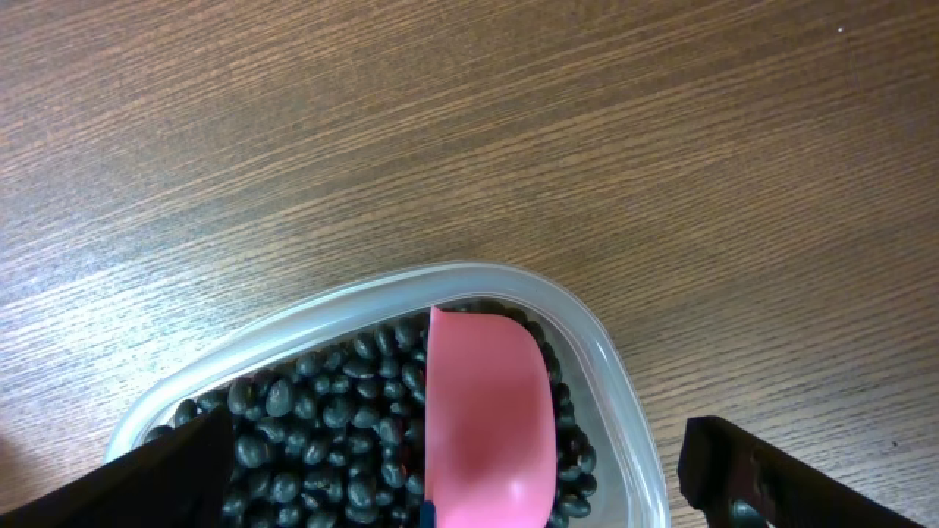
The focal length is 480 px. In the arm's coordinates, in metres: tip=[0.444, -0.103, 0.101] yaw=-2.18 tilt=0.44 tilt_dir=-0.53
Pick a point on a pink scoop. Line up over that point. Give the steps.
Pink scoop: pixel (490, 412)
Going straight down, the gripper lands at: (469, 390)
Offset right in the image ≈ 0.006 m
Offset up in the image ≈ -0.005 m
Image right, in the arm's axes = (cos(yaw), sin(yaw)) = (cos(-2.18), sin(-2.18)) = (-0.572, -0.820)
Image up, in the arm's axes = (-sin(yaw), cos(yaw)) = (0.820, -0.572)
Move = offset right × image right + offset up × image up = 0.006 × (-0.572, -0.820) + (-0.005) × (0.820, -0.572) = (-0.008, -0.002) m
New position = tip + move = (0.444, -0.103) + (-0.008, -0.002) = (0.436, -0.105) m
Distance to move = √((-0.008)² + (-0.002)²) = 0.008 m
Lined up before the move (within 0.02 m)? 0.008 < 0.02, so yes
